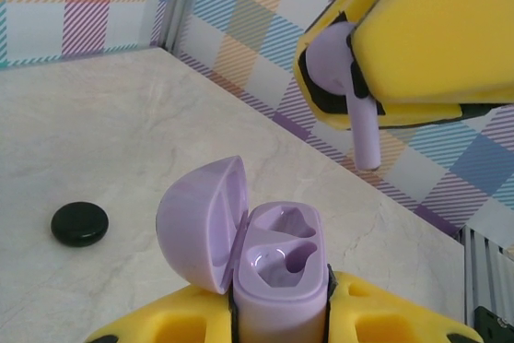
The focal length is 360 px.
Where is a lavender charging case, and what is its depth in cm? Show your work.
Position in the image: (266, 251)
Edge pixels: (191, 171), (322, 339)
Span in pixels = sqrt((322 - 191)^2 + (339 - 171)^2) = 213 px
Real span ≈ 4.4 cm
Depth = focal length * real span / span in pixels = 360 * 4.4 / 213 = 7.4 cm
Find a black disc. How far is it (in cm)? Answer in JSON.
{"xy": [79, 223], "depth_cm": 34.0}
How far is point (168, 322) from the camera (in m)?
0.067
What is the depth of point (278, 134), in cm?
67.6
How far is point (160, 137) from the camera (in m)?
0.523
